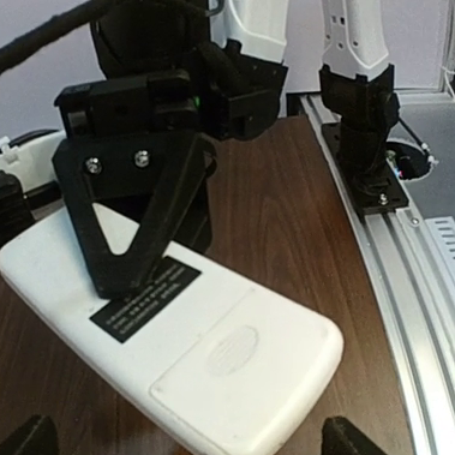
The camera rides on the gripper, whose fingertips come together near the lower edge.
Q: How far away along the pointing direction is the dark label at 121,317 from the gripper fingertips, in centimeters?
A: It's 3.8 cm.
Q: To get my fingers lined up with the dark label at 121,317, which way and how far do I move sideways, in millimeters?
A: Roughly 21 mm to the left for the dark label at 121,317.
